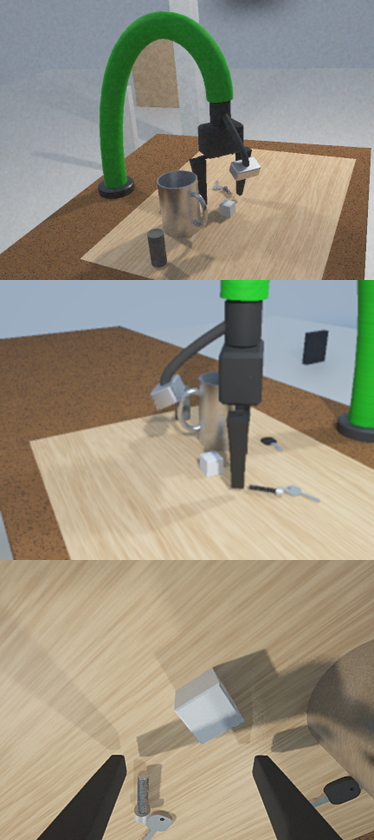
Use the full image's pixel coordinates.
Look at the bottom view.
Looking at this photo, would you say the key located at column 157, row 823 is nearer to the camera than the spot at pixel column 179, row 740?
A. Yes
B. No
B.

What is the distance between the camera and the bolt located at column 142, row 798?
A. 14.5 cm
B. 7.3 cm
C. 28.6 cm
A.

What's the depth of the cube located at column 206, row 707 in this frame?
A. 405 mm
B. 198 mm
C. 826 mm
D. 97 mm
D.

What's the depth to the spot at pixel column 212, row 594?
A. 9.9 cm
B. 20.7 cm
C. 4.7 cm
A.

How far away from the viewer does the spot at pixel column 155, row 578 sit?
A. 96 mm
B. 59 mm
A.

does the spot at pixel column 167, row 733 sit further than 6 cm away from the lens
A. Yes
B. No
A.

